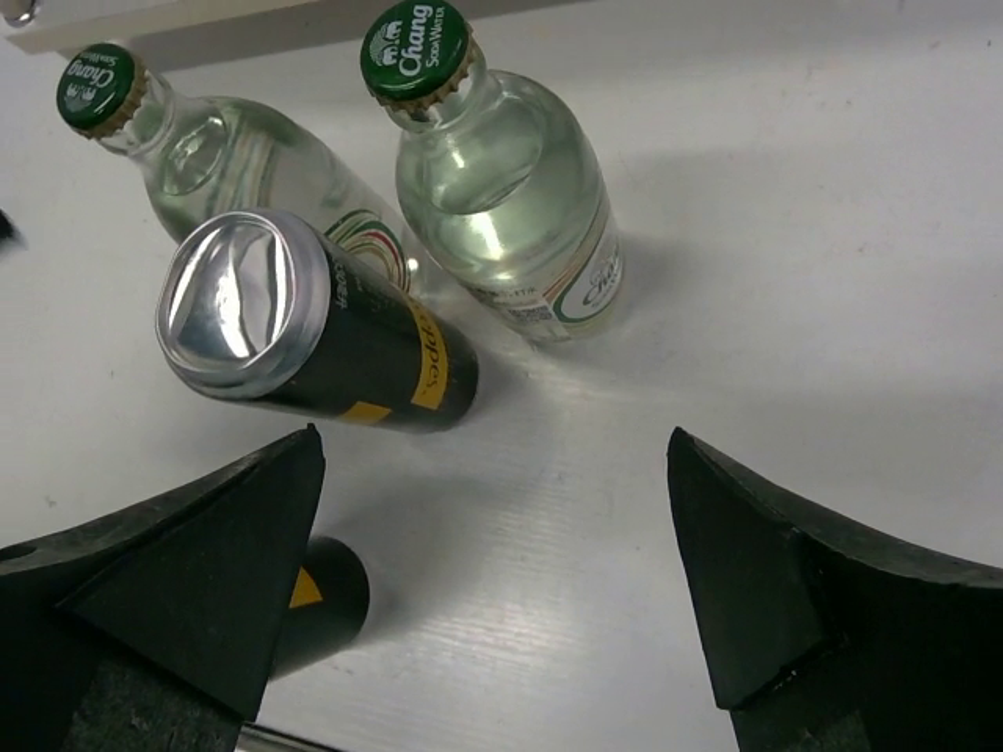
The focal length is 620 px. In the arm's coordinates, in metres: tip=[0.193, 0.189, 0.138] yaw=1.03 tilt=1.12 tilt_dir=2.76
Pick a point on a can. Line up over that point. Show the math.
Can: pixel (273, 320)
Spot straight below the gripper: (600, 476)
Error right in the picture ≈ -0.059 m
Error up in the picture ≈ 0.034 m
Picture right, in the arm's axes = (cos(yaw), sin(yaw)) = (cos(1.03), sin(1.03)) = (0.515, 0.857)
Picture up, in the arm's axes = (-sin(yaw), cos(yaw)) = (-0.857, 0.515)
Move = error right × picture right + error up × picture up = -0.059 × (0.515, 0.857) + 0.034 × (-0.857, 0.515) = (-0.060, -0.033) m
New position = tip + move = (0.193, 0.189) + (-0.060, -0.033) = (0.133, 0.156) m
Distance to move = √((-0.060)² + (-0.033)²) = 0.068 m
Lined up before moving (within 0.02 m)? 0.068 ≥ 0.02, so no
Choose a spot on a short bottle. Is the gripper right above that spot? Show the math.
Short bottle: pixel (499, 176)
Spot straight below the gripper: (600, 476)
Error right in the picture ≈ 0.000 m
Error up in the picture ≈ 0.074 m
Picture right, in the arm's axes = (cos(yaw), sin(yaw)) = (cos(1.03), sin(1.03)) = (0.515, 0.857)
Picture up, in the arm's axes = (-sin(yaw), cos(yaw)) = (-0.857, 0.515)
Move = error right × picture right + error up × picture up = 0.000 × (0.515, 0.857) + 0.074 × (-0.857, 0.515) = (-0.063, 0.038) m
New position = tip + move = (0.193, 0.189) + (-0.063, 0.038) = (0.130, 0.227) m
Distance to move = √((-0.063)² + 0.038²) = 0.074 m
Lined up (within 0.02 m)? 0.074 ≥ 0.02, so no
